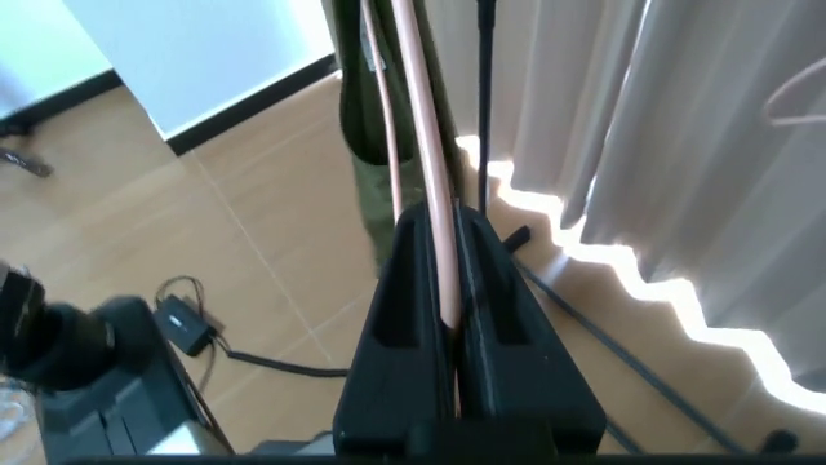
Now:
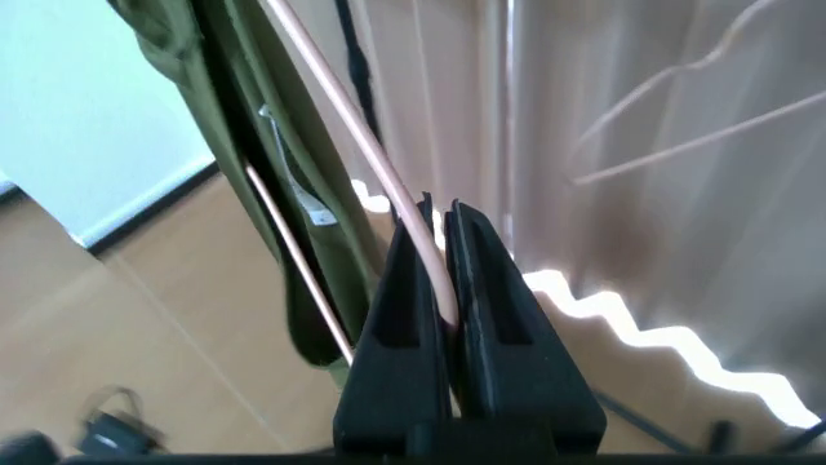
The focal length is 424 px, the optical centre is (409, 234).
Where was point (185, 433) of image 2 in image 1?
[242, 329]
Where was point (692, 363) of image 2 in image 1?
[760, 369]
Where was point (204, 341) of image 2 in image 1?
[267, 249]
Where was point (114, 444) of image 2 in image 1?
[183, 327]
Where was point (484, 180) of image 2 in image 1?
[579, 138]
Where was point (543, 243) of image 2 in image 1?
[626, 216]
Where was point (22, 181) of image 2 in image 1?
[120, 67]
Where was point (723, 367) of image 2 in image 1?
[794, 380]
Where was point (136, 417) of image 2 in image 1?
[199, 305]
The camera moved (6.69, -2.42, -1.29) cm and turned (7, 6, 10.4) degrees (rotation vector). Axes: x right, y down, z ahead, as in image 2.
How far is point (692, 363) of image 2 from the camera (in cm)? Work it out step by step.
In image 1: (760, 369)
Lens distortion: small
With the camera's turn undone = (760, 369) rotated by (-7, -6, -10.4) degrees = (724, 355)
Parallax in x = 724 − 692 = 32 px
Pixels from centre = 724 − 409 = 315 px
Depth = (focal length × move right − pixels from centre × move ahead) ÷ parallax = (424 × 6.69 − 315 × (-1.29)) ÷ 32 = (2836.56 − (-406.35)) ÷ 32 = 3242.91 ÷ 32 = 101.3 cm
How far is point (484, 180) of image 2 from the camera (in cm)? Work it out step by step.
In image 1: (579, 138)
Lens distortion: small
With the camera's turn undone = (579, 138) rotated by (-7, -6, -10.4) degrees = (512, 170)
Parallax in x = 512 − 484 = 28 px
Pixels from centre = 512 − 409 = 103 px
Depth = (focal length × move right − pixels from centre × move ahead) ÷ parallax = (424 × 6.69 − 103 × (-1.29)) ÷ 28 = (2836.56 − (-132.87)) ÷ 28 = 2969.43 ÷ 28 = 106.1 cm
